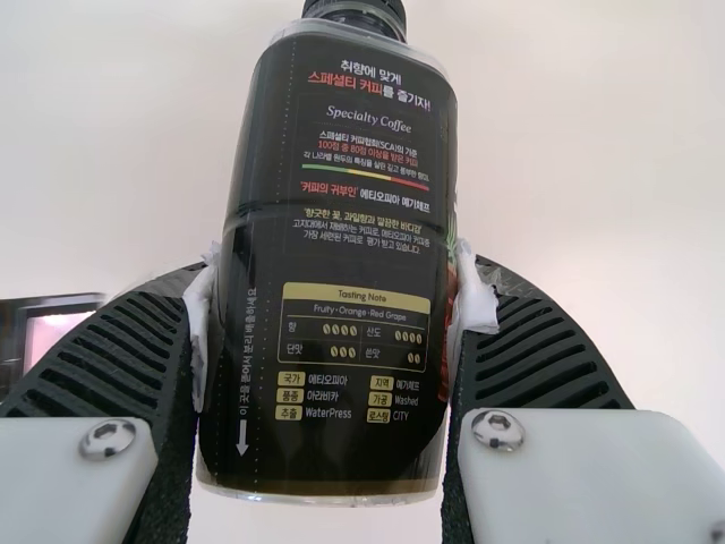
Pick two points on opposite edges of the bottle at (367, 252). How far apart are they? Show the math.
Real size ≈ 5.2 cm
Edges: (222, 242), (453, 258)
Size in pixels = √((453 − 222)² + (258 − 242)²) = 232 px
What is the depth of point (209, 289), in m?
0.10
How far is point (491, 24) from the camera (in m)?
0.24
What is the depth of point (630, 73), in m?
0.23
